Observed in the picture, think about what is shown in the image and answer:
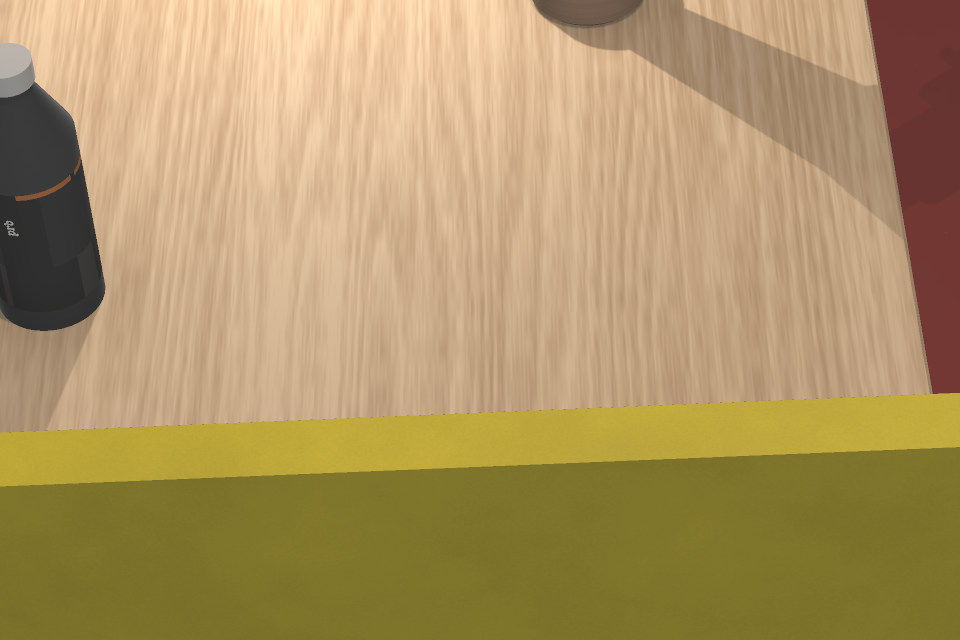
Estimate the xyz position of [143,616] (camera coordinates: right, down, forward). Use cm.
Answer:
(-9.5, 8.4, 83.4)

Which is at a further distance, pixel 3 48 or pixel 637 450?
pixel 3 48

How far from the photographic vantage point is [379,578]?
2.702 ft

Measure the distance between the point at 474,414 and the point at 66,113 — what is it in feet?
2.803

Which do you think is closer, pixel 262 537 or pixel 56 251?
pixel 262 537

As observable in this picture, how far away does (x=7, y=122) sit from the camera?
5.204 feet

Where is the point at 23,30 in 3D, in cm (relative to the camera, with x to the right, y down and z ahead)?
(-28.9, -18.3, 187.4)

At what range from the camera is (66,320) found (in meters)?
1.676

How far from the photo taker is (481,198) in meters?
1.740

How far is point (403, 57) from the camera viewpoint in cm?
183.7

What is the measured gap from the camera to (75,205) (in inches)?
64.25

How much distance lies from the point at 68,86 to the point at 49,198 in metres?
0.234

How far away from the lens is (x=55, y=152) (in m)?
1.600

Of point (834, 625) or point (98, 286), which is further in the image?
point (98, 286)

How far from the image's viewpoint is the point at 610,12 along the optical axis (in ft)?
6.040

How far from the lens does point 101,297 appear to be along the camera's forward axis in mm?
1692

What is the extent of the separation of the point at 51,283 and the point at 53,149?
0.091 m

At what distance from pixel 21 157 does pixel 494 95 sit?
337 millimetres

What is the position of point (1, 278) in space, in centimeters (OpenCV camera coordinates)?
(-26.9, -2.3, 166.1)

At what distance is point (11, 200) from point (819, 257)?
457 millimetres

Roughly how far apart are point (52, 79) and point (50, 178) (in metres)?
0.246
